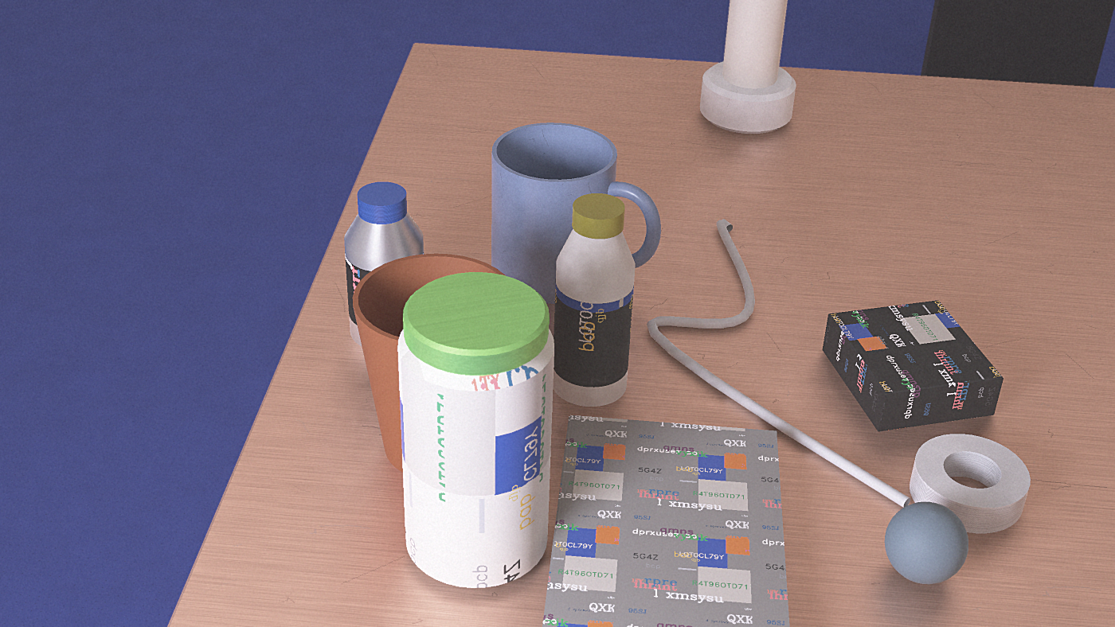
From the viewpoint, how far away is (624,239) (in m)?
0.83

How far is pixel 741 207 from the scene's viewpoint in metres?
1.08

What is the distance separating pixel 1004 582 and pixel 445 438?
312mm

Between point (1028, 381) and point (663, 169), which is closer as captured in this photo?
point (1028, 381)

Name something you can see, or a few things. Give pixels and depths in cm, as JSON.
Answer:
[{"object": "ball", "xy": [926, 543], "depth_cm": 72.9}]

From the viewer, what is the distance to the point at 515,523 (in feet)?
2.35

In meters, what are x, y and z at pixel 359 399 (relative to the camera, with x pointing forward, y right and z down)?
(0.870, -0.121, 0.052)

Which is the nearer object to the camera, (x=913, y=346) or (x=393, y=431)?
(x=393, y=431)

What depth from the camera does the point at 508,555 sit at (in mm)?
728

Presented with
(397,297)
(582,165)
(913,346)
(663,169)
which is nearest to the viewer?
(397,297)

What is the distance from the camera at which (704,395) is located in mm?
884

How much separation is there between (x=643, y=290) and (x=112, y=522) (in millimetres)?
1055

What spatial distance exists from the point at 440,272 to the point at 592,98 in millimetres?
448

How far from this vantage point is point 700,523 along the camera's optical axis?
763mm

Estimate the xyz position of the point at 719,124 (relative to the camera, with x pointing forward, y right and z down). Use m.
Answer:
(1.178, 0.134, -0.156)

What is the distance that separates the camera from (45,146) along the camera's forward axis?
259.4cm

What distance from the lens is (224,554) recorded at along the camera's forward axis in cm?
75.7

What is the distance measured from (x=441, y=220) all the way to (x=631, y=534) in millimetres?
368
